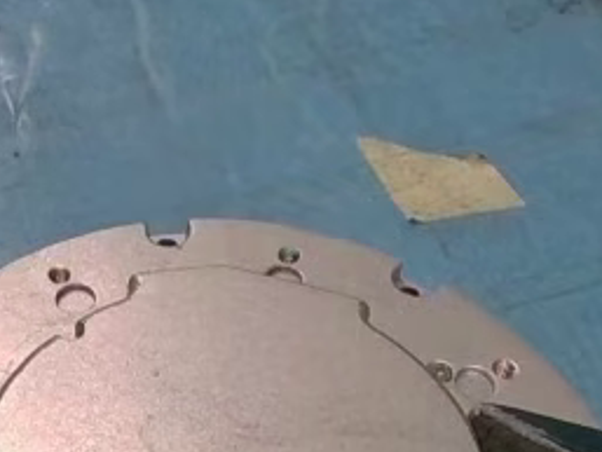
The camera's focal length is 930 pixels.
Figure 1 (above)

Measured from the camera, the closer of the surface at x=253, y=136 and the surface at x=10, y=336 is the surface at x=10, y=336.
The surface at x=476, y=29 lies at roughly 24.3 cm from the camera.
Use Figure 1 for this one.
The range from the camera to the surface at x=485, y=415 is 10.2 cm.
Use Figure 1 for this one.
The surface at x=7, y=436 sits 9.3 cm from the camera.
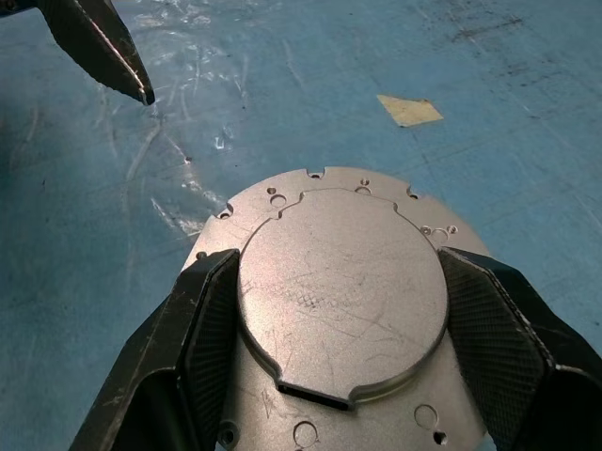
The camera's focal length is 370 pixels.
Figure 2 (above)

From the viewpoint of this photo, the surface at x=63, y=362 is 12.8 cm away.
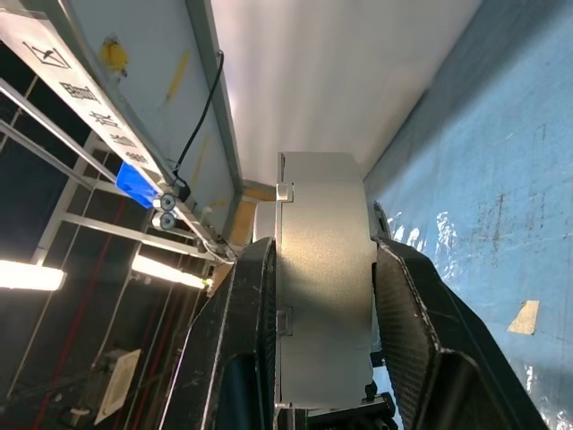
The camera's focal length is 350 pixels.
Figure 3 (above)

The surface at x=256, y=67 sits 80.0 cm from the camera.
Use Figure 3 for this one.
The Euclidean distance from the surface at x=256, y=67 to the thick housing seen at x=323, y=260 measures 79.2 cm.
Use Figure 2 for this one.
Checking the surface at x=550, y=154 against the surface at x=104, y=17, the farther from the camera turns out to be the surface at x=550, y=154.
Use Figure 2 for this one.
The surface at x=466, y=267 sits 8.6 cm from the camera.
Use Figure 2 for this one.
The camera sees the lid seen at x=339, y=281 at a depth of 9.2 cm.
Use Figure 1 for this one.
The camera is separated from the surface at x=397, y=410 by 10.1 cm.
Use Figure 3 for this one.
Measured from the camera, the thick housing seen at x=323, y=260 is 9.1 cm away.
